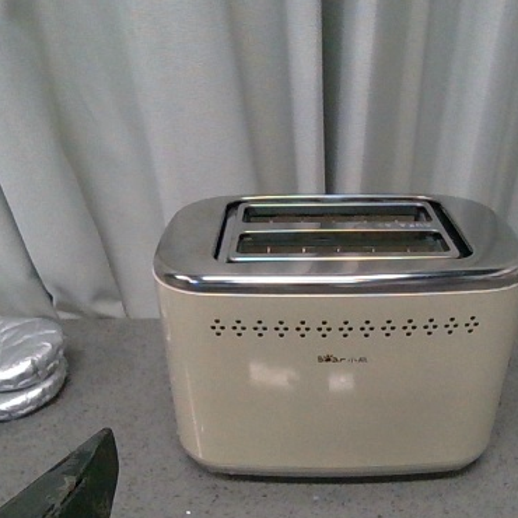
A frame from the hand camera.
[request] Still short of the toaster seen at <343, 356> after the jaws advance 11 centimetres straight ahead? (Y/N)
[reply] Y
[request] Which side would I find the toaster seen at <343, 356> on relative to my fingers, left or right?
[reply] right
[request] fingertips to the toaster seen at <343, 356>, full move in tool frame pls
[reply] right 2.6 centimetres; down 13.2 centimetres; forward 22.4 centimetres
